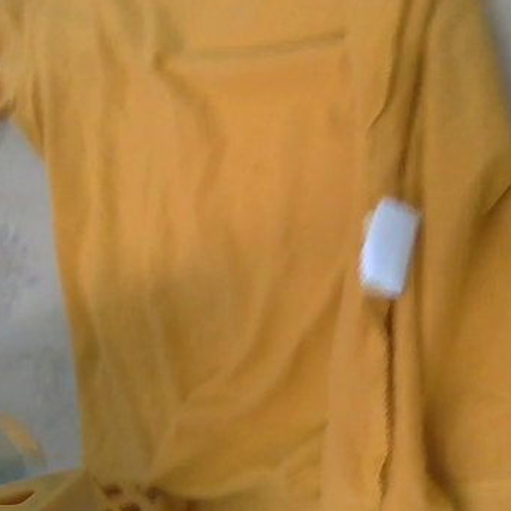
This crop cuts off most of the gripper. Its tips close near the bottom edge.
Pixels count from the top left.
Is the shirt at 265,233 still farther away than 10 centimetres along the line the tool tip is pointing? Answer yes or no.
Yes
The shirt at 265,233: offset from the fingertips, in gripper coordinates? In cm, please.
left by 3.2 / down by 4.2 / forward by 22.4
